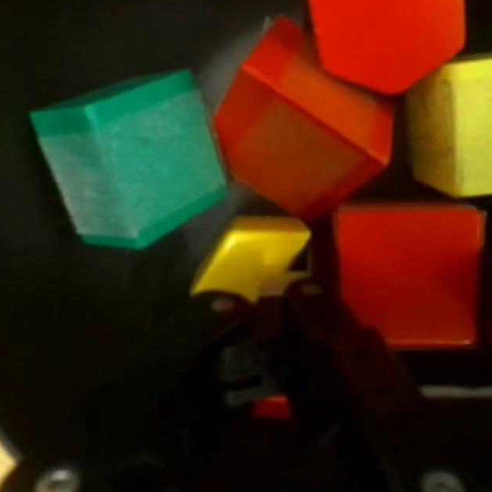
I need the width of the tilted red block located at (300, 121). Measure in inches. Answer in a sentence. The tilted red block located at (300, 121) has a width of 1.6 inches.
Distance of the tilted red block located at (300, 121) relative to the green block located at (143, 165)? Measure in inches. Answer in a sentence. In the real scene, the green block located at (143, 165) and the tilted red block located at (300, 121) are separated by 1.5 inches, point to point.
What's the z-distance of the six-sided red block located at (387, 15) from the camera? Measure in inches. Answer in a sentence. Along the camera's viewing axis, the six-sided red block located at (387, 15) is 5.0 inches out.
